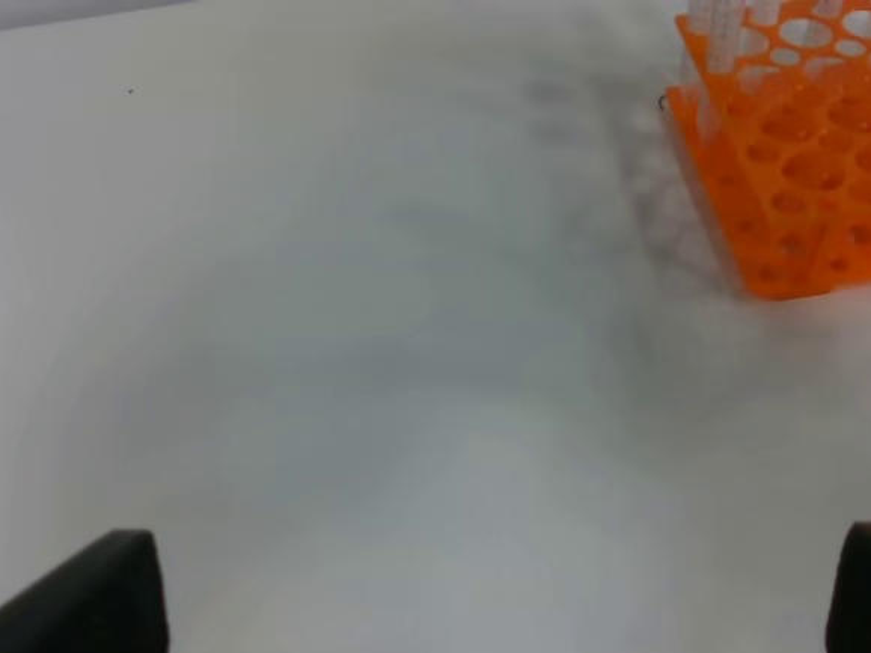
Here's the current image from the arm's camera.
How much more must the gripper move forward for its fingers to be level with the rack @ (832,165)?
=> 31.1 cm.
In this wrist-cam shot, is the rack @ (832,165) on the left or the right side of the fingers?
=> Right.
